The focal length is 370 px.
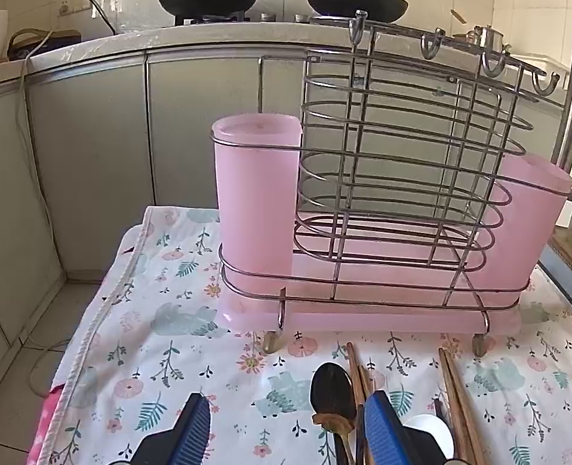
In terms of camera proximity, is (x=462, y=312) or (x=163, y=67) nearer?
(x=462, y=312)

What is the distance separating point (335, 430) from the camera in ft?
0.694

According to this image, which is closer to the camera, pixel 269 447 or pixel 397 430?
pixel 397 430

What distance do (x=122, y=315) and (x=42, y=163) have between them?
0.915 metres

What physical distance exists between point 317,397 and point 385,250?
17.4cm

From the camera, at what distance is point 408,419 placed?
0.225m

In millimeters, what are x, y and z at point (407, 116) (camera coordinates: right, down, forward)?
(309, -312, 895)

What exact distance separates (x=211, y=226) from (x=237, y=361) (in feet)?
0.632

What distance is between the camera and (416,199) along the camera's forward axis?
1008 mm

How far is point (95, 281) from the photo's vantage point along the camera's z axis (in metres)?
1.136

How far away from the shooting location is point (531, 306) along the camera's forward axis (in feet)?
1.122

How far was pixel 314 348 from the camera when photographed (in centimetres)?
28.3

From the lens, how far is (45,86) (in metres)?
0.820

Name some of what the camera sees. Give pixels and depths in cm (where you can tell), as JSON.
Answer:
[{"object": "spoon", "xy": [341, 440], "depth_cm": 20.6}, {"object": "rack", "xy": [388, 213]}]

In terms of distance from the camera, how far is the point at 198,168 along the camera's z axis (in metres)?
0.963

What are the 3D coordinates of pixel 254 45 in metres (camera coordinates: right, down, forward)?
(-0.076, -0.463, 0.818)

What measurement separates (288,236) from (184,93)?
0.752 m

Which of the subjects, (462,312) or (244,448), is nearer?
(244,448)
